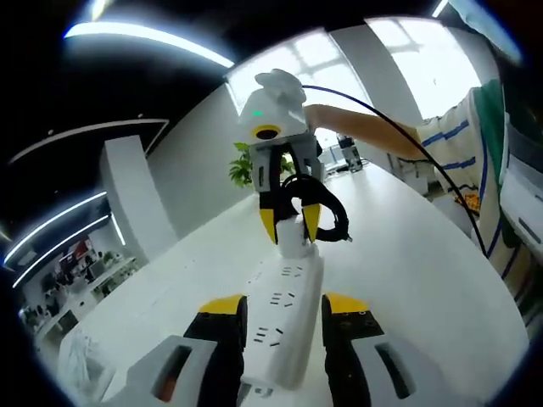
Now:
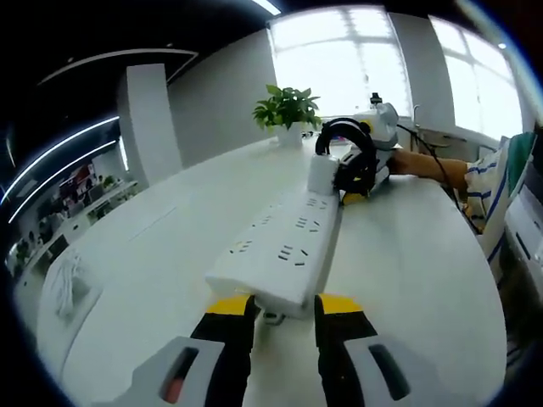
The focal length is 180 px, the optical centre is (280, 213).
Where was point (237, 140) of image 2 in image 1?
[223, 201]
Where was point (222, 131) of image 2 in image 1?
[207, 195]
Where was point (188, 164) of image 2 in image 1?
[182, 235]
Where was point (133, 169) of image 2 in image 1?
[130, 244]
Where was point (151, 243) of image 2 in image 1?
[154, 323]
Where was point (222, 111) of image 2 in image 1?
[203, 175]
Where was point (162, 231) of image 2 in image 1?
[162, 311]
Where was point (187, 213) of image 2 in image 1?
[182, 290]
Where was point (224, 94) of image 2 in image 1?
[201, 158]
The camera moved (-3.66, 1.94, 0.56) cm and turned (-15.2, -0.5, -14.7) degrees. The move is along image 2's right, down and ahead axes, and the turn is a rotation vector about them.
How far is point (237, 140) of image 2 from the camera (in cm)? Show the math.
In image 1: (223, 201)
Lens distortion: too large to triangulate
Estimated depth ≈ 249.0 cm
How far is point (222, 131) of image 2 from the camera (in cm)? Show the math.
In image 1: (207, 195)
Lens distortion: too large to triangulate
Estimated depth ≈ 250.0 cm
